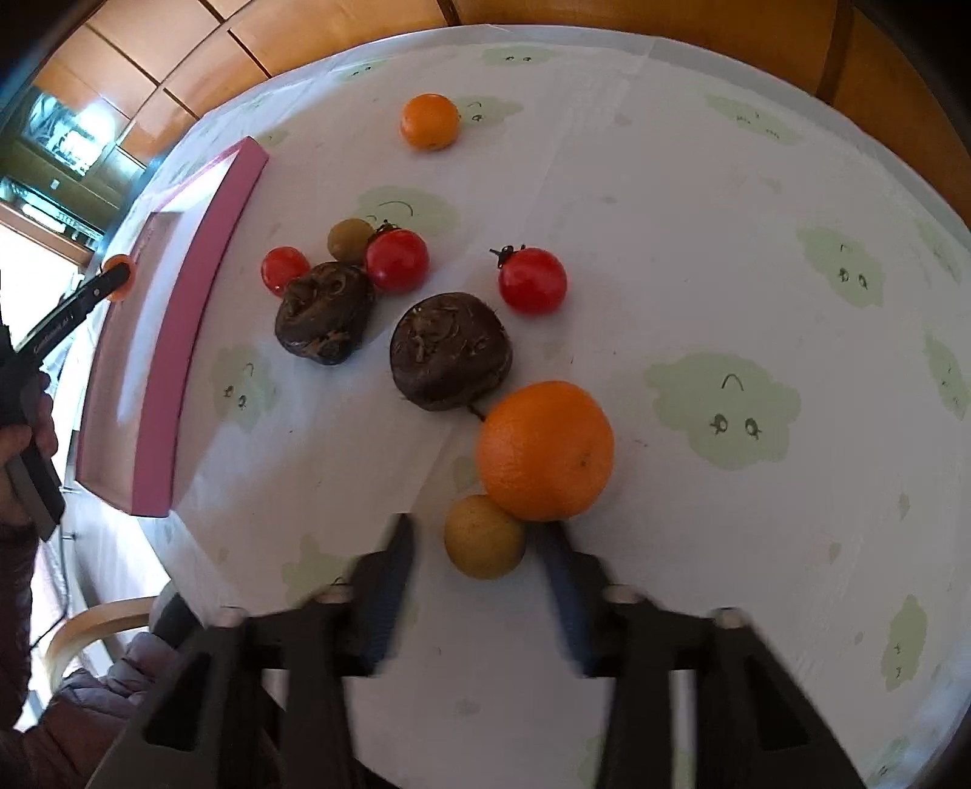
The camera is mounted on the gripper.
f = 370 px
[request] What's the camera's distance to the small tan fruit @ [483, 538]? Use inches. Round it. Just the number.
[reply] 4
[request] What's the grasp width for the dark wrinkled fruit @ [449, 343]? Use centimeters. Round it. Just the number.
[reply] 5
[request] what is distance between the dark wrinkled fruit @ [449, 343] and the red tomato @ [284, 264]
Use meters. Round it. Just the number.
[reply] 0.11
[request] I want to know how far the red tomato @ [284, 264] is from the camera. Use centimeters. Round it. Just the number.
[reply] 17
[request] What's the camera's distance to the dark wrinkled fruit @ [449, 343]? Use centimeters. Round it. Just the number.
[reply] 13
